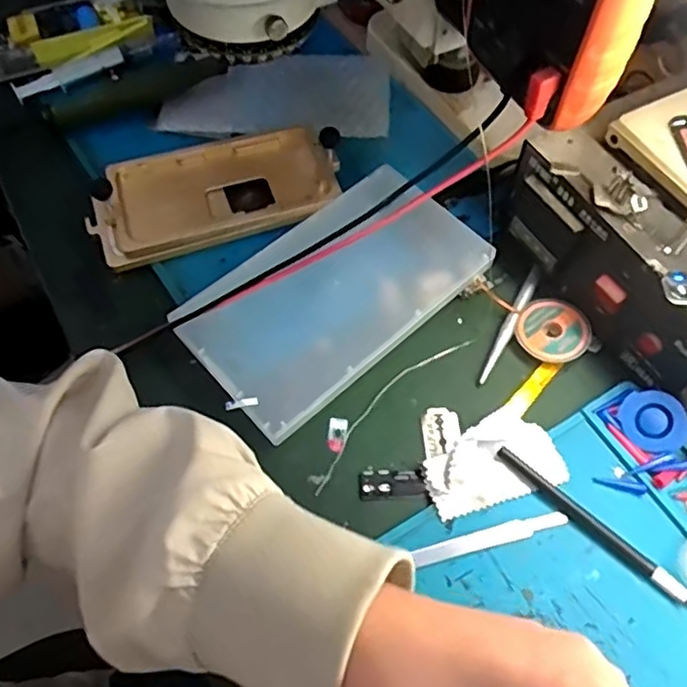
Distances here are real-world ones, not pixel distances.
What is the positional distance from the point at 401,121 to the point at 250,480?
0.336m

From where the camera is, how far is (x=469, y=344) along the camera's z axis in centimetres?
40.8

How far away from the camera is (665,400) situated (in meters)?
0.366

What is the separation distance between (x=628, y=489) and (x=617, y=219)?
0.152 metres

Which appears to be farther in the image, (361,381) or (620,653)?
(361,381)

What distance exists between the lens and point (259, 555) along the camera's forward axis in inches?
9.66

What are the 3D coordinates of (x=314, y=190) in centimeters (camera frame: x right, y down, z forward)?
(-2.1, -10.9, 45.0)

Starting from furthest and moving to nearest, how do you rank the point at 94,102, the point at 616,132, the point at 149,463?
1. the point at 94,102
2. the point at 616,132
3. the point at 149,463

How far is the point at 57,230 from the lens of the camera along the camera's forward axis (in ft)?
1.453

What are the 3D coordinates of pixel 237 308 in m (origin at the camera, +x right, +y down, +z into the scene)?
(-0.063, -0.021, 0.376)

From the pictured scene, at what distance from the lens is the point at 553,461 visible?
1.209ft

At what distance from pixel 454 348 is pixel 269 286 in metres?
0.125

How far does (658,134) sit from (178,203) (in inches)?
12.42

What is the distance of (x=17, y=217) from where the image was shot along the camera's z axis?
0.433m

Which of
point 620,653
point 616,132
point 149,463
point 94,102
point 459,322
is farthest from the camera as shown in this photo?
point 94,102

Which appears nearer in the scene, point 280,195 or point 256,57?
point 256,57

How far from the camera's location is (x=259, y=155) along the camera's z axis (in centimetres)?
46.2

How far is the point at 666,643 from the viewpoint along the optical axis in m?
0.325

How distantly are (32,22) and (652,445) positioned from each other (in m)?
0.562

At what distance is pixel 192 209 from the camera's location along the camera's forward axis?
46.0 centimetres

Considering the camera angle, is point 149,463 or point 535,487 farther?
point 535,487

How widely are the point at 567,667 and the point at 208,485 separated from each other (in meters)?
0.141

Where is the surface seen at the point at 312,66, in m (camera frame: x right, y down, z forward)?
(-0.026, -0.229, 0.518)
